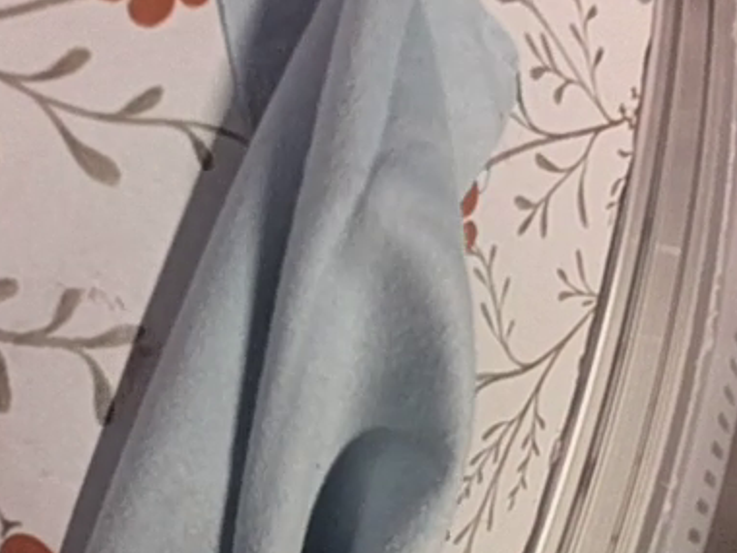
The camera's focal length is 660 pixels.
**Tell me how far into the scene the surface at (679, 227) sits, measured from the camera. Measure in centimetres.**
18.7 cm

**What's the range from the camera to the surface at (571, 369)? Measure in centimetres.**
14.4 cm

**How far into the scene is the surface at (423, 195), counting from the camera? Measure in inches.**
4.0 in

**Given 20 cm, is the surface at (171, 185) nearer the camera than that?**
Yes

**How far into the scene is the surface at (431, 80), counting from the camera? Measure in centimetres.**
10.6 cm

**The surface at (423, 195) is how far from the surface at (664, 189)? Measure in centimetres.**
11.2 cm

